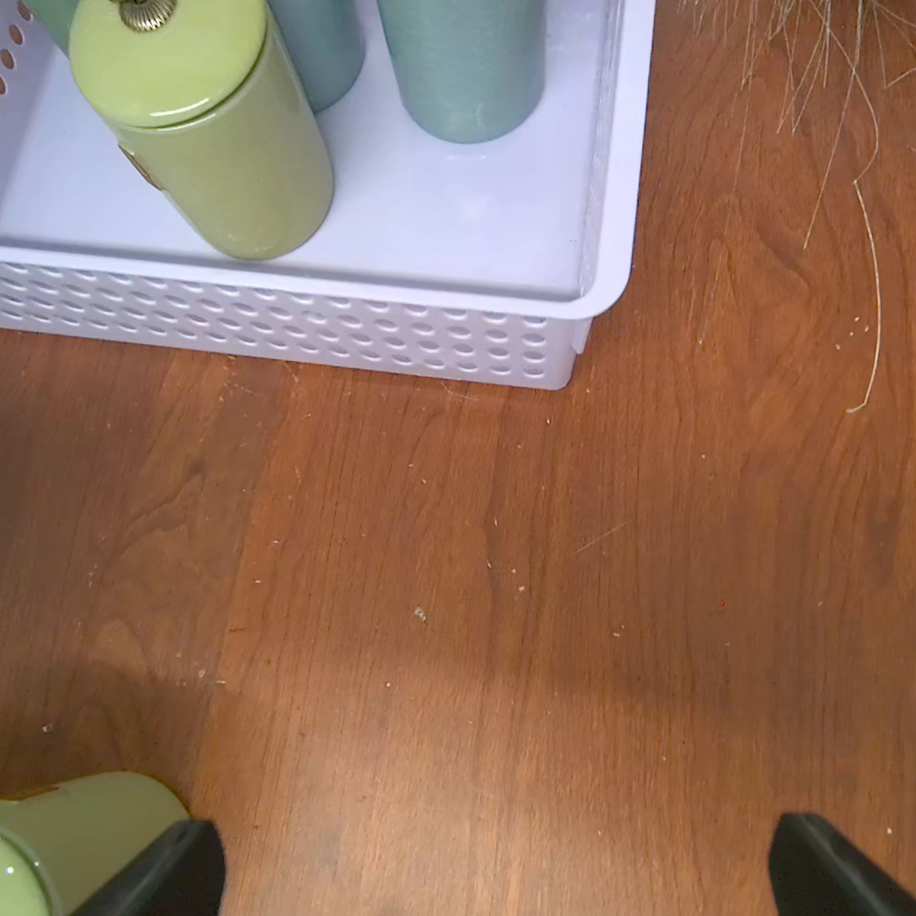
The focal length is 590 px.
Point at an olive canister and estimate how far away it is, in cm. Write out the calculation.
Position in the image: (179, 68)
Edges: (126, 151), (296, 77)
Size in the image = sqrt((296 - 126)^2 + (151 - 77)^2) = 185 px
True size ≈ 7.3 cm
Depth = focal length * true size / size in the image = 590 * 7.3 / 185 = 23.3 cm
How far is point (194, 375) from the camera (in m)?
0.288
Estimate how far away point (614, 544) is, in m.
0.262
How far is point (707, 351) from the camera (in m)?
0.278
